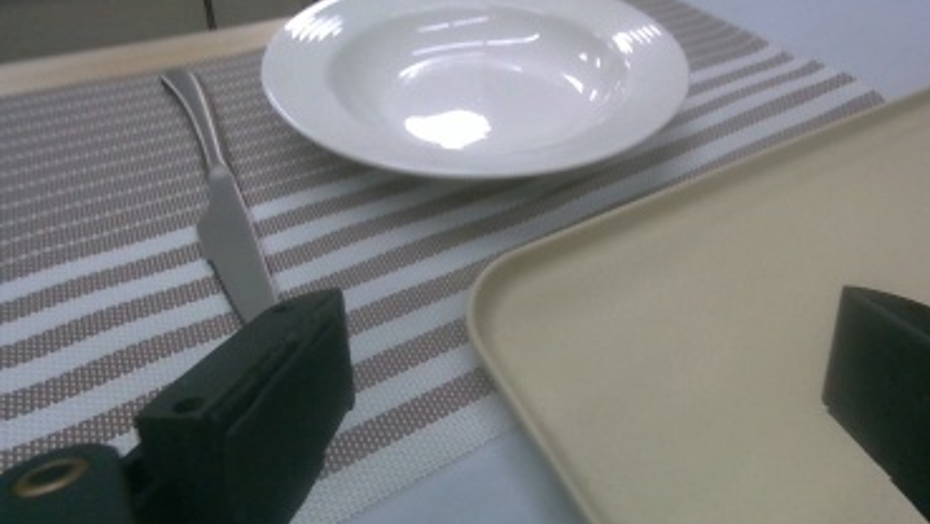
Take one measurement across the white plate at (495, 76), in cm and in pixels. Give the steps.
True size ≈ 20.1 cm
Opposite edges: (263, 78), (686, 78)
Apparent size = 686 − 263 = 423 px
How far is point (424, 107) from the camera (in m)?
0.29
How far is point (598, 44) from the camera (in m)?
0.31
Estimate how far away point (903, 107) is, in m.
0.31
